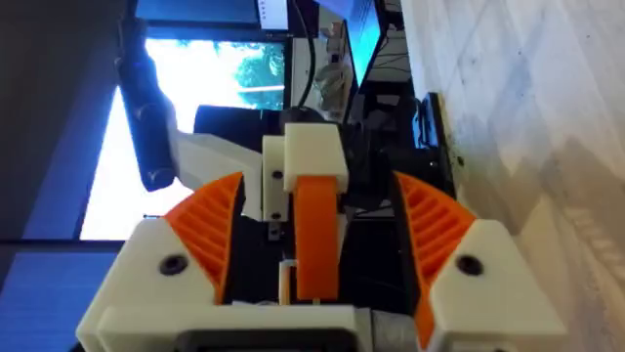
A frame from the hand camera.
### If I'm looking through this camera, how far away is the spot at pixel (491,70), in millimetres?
It's about 315 millimetres away.

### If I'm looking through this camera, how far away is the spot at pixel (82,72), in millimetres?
It's about 2591 millimetres away.

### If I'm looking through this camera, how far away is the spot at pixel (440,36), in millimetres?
It's about 433 millimetres away.

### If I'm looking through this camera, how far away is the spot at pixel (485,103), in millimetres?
It's about 324 millimetres away.

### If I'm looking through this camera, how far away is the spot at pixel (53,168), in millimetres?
It's about 2300 millimetres away.

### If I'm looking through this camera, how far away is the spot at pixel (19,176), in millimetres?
It's about 2253 millimetres away.

